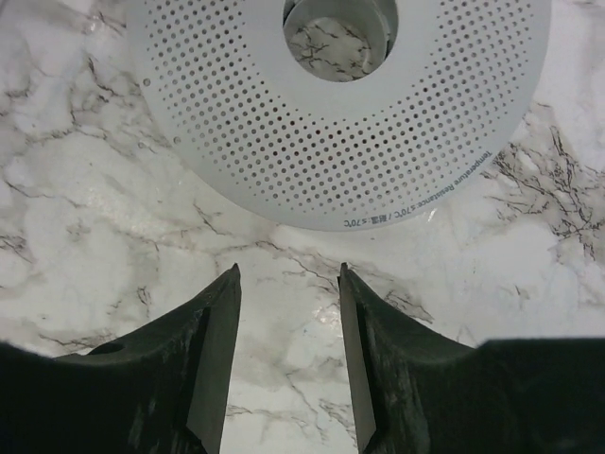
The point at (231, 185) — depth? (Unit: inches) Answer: 7.2 inches
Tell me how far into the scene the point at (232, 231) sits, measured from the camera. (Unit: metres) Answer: 0.252 metres
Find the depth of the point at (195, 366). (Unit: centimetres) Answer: 8.5 centimetres
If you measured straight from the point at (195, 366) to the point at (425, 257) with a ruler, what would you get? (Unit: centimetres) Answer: 20.5 centimetres
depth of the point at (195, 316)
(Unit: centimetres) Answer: 9.7 centimetres
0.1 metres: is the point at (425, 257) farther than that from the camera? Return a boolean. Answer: True
